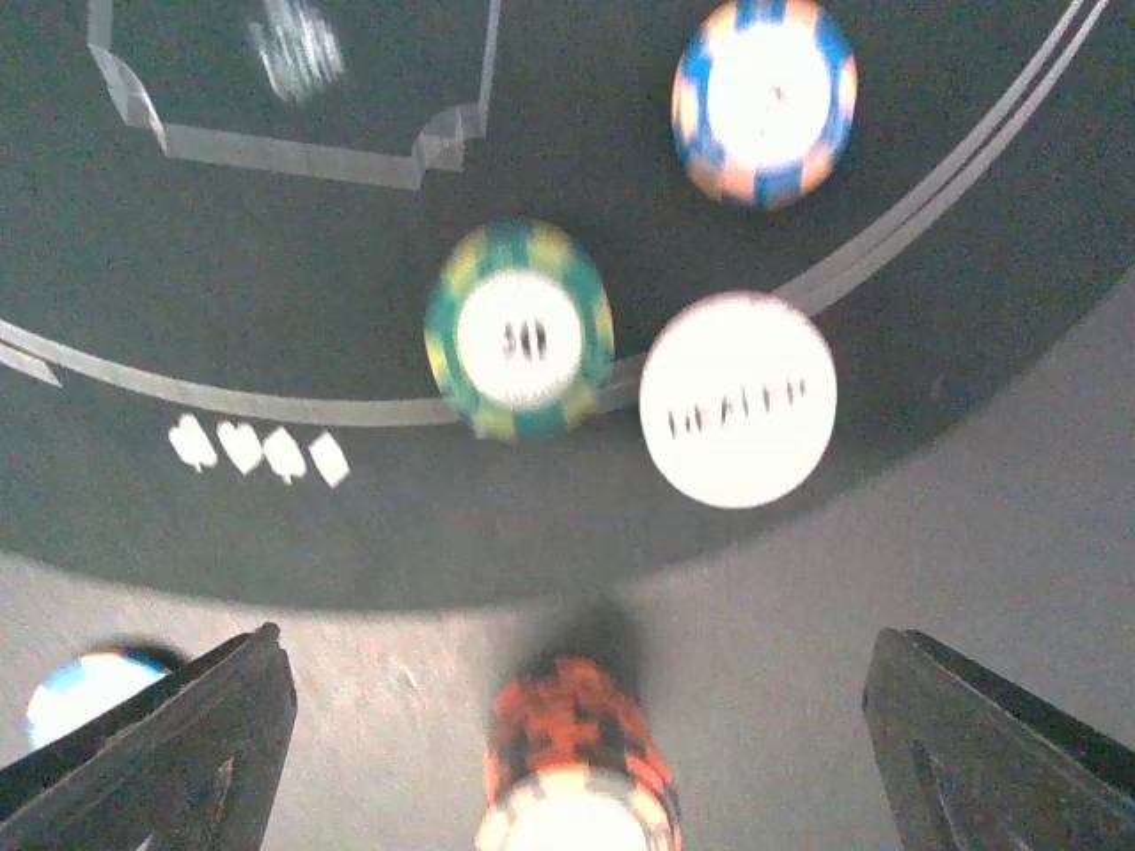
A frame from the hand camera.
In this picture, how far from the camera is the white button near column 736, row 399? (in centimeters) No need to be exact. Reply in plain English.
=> The white button near column 736, row 399 has a depth from the camera of 16 centimeters.
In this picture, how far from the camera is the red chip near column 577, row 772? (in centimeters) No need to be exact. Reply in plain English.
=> The red chip near column 577, row 772 has a depth from the camera of 14 centimeters.
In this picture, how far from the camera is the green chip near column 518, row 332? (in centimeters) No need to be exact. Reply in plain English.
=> The green chip near column 518, row 332 has a depth from the camera of 15 centimeters.
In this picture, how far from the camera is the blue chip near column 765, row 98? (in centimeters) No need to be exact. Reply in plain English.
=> The blue chip near column 765, row 98 has a depth from the camera of 15 centimeters.
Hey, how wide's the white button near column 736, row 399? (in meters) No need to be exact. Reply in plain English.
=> In reality, the white button near column 736, row 399 is 0.05 meters wide.
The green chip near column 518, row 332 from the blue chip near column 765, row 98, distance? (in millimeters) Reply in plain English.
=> The estimated distance from the blue chip near column 765, row 98 to the green chip near column 518, row 332 is 76 millimeters.
